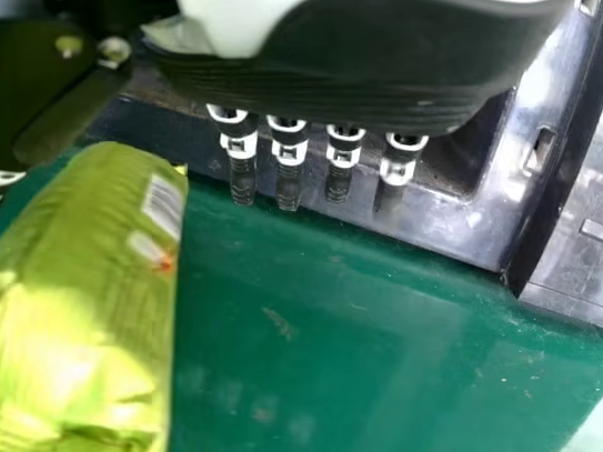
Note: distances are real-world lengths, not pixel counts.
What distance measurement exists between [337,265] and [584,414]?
0.142m

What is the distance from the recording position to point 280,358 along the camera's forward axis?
139 millimetres

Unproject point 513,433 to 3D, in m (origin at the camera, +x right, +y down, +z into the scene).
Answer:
(0.076, 0.076, 0.123)

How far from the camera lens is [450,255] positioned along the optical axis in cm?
23.2

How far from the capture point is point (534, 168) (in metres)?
0.203

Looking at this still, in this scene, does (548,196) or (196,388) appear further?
(548,196)

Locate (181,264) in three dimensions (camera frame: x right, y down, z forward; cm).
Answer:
(-5.3, 1.7, 17.5)

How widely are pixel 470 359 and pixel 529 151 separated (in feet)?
0.389

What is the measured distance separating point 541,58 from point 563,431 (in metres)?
0.182

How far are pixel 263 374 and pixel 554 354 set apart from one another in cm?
15.3

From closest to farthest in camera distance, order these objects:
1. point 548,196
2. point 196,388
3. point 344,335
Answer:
point 196,388, point 344,335, point 548,196

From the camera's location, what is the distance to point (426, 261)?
0.238 m

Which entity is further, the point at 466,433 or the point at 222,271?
the point at 222,271

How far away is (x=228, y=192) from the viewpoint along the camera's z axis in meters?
0.242

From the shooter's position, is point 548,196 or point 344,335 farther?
point 548,196

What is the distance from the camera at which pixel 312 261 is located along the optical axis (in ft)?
0.686

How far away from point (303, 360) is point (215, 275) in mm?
57

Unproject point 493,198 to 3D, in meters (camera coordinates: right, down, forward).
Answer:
(0.109, -0.015, 0.215)

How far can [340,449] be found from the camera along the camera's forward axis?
0.352 feet

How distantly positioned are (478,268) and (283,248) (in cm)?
12.4

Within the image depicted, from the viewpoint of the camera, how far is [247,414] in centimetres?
11.2

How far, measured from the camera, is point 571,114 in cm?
18.6

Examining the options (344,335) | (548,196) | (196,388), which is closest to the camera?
(196,388)
